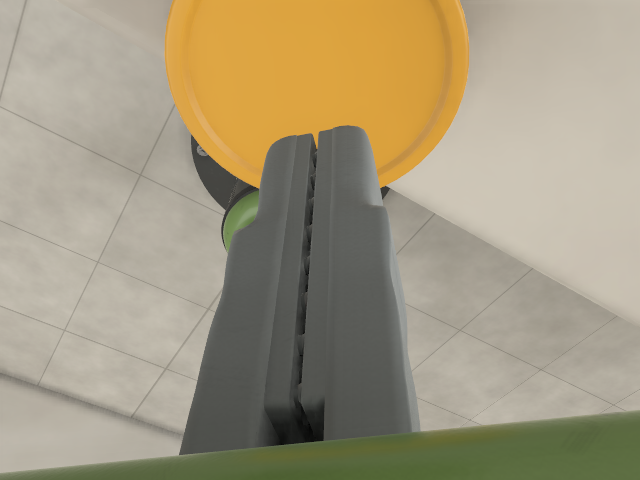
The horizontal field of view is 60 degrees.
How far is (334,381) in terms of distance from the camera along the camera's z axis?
6.8 centimetres

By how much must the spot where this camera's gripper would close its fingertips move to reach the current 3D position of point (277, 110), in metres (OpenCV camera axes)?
(-0.015, -0.013, 0.031)

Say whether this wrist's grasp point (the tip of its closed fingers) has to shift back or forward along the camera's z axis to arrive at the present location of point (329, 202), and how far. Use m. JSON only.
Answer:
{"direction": "back", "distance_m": 0.044}

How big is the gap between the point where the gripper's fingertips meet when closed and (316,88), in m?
0.033

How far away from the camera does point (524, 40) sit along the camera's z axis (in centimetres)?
23.6

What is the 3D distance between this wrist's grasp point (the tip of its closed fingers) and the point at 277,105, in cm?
3.7

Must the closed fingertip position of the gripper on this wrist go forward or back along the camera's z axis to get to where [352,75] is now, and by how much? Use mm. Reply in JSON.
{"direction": "forward", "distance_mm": 24}

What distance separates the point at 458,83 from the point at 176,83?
8.5cm

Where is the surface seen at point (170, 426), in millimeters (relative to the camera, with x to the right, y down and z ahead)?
(-489, 610, 1821)

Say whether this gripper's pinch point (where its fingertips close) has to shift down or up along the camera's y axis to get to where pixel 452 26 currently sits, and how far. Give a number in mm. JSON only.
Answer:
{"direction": "up", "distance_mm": 32}

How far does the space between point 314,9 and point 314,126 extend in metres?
0.036

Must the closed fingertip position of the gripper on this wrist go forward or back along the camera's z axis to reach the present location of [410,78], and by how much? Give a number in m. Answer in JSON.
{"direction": "forward", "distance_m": 0.024}

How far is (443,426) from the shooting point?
1.774 m

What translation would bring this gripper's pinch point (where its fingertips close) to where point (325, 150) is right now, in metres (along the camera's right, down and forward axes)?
(-0.001, 0.009, -0.029)

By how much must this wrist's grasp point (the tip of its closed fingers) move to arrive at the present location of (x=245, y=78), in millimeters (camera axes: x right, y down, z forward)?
(-25, -21, 25)

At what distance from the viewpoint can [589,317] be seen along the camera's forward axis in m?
1.445

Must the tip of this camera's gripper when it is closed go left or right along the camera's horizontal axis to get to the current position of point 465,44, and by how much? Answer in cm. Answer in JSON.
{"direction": "right", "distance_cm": 3.9}

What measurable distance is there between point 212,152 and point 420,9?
0.255ft

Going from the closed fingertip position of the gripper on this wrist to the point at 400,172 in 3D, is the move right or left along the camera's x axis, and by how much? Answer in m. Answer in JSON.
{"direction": "right", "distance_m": 0.025}

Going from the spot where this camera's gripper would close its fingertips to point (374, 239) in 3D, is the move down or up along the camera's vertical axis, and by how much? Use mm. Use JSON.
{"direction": "down", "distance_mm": 27}
